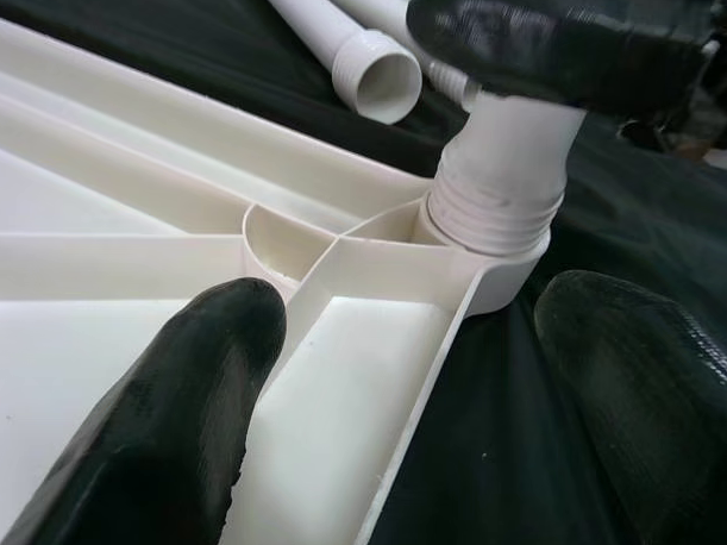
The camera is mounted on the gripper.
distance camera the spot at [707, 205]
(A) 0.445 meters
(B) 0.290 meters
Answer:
B
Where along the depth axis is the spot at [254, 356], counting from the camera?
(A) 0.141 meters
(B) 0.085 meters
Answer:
B
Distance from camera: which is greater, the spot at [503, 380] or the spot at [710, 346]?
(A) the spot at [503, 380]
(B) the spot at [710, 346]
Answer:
A
